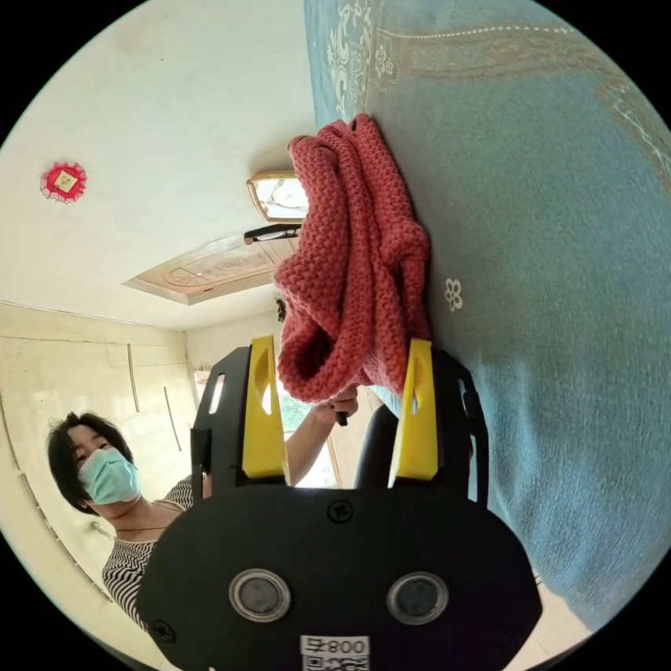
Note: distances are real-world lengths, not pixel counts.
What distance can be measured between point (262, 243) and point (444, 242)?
1528mm

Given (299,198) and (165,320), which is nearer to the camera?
(299,198)

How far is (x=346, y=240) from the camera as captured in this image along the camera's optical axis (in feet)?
0.461

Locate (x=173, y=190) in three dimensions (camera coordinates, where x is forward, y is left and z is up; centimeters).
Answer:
(63.0, 65.9, 58.9)

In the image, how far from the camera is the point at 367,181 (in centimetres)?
15.3

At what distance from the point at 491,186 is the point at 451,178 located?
3.2 centimetres

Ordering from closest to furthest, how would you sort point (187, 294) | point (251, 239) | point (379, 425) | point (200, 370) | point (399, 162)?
point (399, 162) < point (379, 425) < point (251, 239) < point (187, 294) < point (200, 370)

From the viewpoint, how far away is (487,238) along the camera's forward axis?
3.01 inches

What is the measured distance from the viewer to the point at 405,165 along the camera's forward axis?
0.132 meters

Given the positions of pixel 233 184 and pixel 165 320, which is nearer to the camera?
pixel 233 184

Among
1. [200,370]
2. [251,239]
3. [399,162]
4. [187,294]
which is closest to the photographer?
[399,162]

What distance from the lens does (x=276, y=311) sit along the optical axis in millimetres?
2967

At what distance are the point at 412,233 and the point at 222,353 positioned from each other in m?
3.401

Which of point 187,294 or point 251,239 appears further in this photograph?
point 187,294

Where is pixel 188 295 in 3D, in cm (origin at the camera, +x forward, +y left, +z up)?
(196.2, 152.8, 42.1)

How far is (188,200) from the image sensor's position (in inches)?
28.29

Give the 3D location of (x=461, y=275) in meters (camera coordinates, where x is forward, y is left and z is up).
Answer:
(0.104, -0.068, 0.033)

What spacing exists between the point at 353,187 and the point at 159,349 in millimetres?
3284

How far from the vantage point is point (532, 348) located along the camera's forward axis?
0.060m

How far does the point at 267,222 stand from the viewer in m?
0.987

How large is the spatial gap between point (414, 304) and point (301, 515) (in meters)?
0.137

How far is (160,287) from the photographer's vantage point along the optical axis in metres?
1.556

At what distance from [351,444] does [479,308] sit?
126.72 inches
